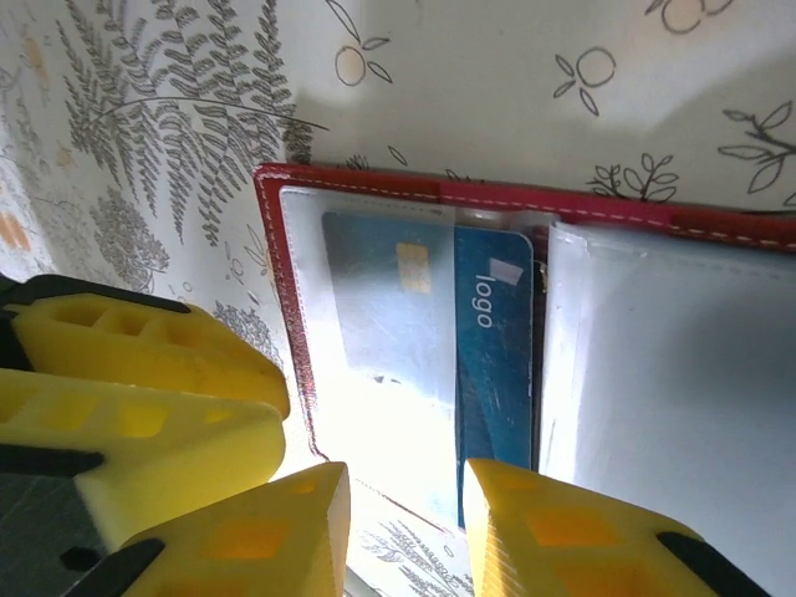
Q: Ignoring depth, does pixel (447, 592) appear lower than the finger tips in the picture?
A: yes
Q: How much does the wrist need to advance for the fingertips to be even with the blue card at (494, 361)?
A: 2.2 cm
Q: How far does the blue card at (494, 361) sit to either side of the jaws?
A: 1.9 cm right
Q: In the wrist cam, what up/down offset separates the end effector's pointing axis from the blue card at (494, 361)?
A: 1.4 cm up
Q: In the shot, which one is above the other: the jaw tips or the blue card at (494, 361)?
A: the blue card at (494, 361)
